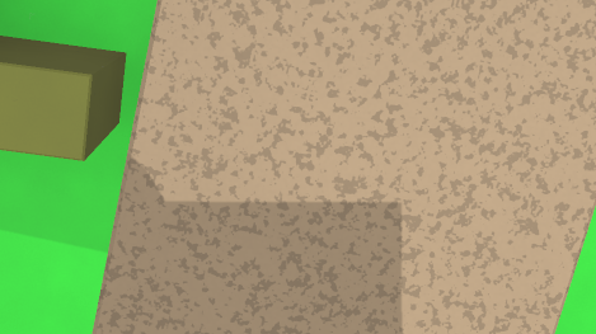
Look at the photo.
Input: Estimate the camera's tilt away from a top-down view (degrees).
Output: approx. 15 deg
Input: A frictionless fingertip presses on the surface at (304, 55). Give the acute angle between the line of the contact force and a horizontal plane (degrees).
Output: approx. 90 deg
